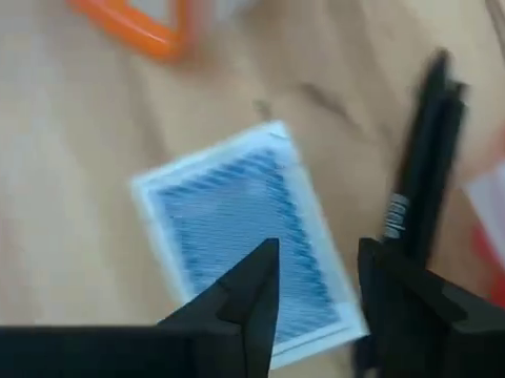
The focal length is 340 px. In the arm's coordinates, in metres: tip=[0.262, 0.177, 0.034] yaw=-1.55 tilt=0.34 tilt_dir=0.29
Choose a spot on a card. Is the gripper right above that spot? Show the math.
Card: pixel (227, 198)
Where the gripper would land: (317, 236)
Gap right in the image ≈ -0.035 m
Gap up in the image ≈ 0.015 m
Image right, in the arm's axes = (cos(yaw), sin(yaw)) = (cos(-1.55), sin(-1.55)) = (0.021, -1.000)
Image up, in the arm's axes = (-sin(yaw), cos(yaw)) = (1.000, 0.021)
Move = gap right × image right + gap up × image up = -0.035 × (0.021, -1.000) + 0.015 × (1.000, 0.021) = (0.014, 0.035) m
Goal = tip + move = (0.262, 0.177) + (0.014, 0.035) = (0.276, 0.212) m
Length of the move = √(0.014² + 0.035²) = 0.038 m
Lined up (within 0.02 m)? 0.038 ≥ 0.02, so no
